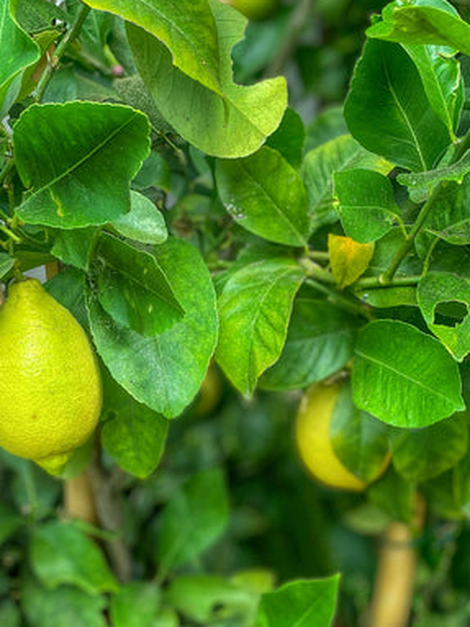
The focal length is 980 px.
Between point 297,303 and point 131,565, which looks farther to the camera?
point 131,565

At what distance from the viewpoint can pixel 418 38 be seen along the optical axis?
1.26 feet

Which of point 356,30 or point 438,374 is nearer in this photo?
point 438,374

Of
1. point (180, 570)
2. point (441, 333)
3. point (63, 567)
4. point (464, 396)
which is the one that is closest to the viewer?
point (441, 333)

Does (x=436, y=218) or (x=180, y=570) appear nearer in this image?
(x=436, y=218)

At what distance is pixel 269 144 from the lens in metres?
0.51

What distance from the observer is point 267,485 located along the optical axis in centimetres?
106

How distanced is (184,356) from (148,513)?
16.0 inches

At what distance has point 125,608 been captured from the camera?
2.17 ft

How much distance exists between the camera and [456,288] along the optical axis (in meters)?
0.42

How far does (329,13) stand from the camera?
3.35 ft

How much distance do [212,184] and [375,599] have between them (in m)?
0.44

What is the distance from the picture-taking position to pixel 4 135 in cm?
44

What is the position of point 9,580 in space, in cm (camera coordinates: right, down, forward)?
(-18, 21, 76)

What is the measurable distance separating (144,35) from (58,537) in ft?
1.24

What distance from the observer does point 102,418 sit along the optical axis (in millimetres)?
510

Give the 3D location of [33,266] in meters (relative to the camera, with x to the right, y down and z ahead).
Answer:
(-0.09, -0.02, 0.46)

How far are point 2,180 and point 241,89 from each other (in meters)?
0.11

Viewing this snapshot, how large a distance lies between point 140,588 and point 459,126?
390mm

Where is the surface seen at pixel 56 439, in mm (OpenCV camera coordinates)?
(-81, 57, 439)

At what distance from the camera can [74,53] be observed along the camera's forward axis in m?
0.53

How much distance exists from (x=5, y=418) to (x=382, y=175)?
20 cm

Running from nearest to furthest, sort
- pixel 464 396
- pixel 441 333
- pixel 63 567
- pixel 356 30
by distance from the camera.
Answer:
1. pixel 441 333
2. pixel 464 396
3. pixel 63 567
4. pixel 356 30
